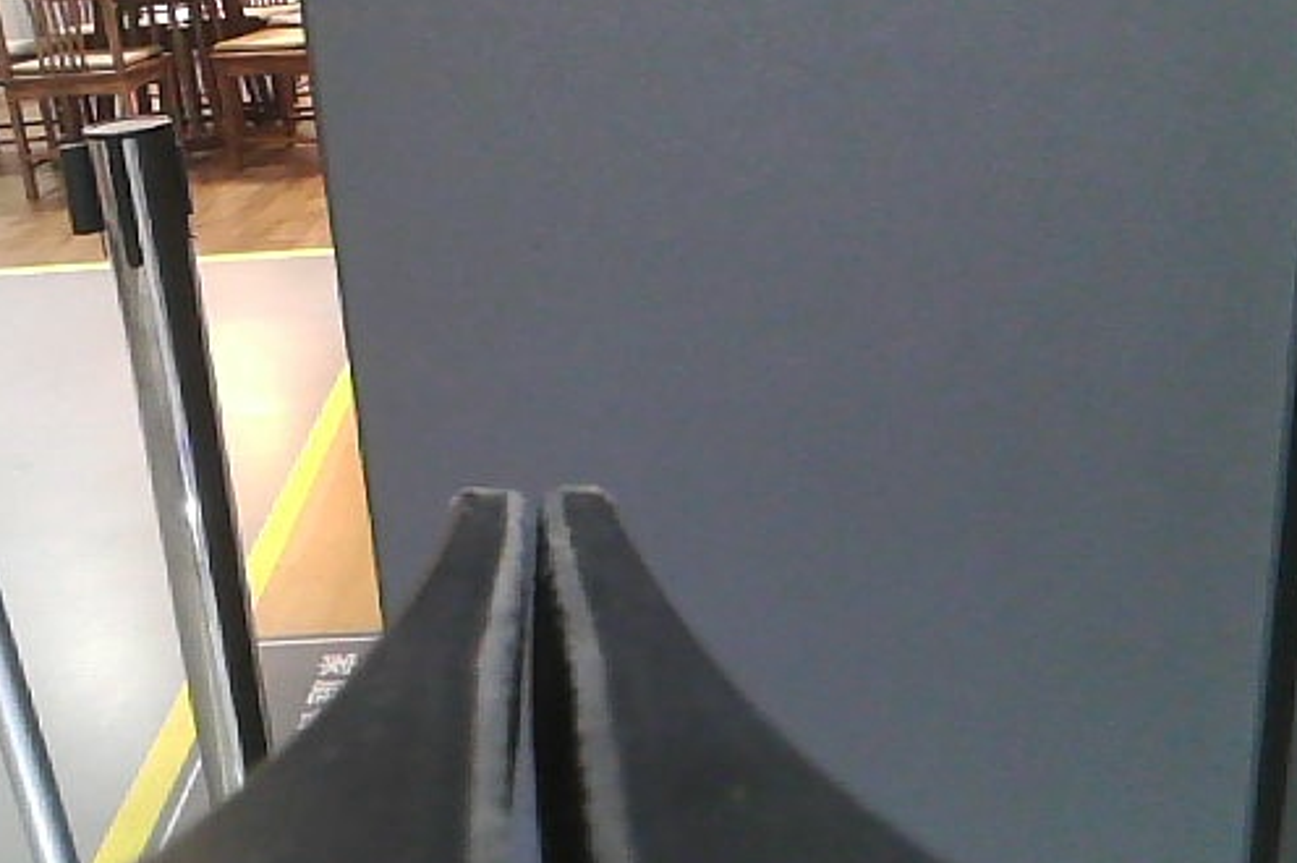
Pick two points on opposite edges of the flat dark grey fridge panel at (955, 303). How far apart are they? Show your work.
Physical span ≈ 35.5 cm
Edge pixels: (346, 303), (1295, 303)
Span in the image = 1295 - 346 = 949 px
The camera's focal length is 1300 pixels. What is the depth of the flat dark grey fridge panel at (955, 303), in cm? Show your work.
Distance from the camera = focal length · physical span / span in the image = 1300 · 35.5 / 949 = 48.6 cm
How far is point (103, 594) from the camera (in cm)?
193.3
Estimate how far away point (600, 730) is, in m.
0.079
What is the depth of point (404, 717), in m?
0.079
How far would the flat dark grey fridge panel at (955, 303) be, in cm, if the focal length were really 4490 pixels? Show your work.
Distance from the camera = focal length · physical span / span in the image = 4490 · 35.5 / 949 = 168.0 cm
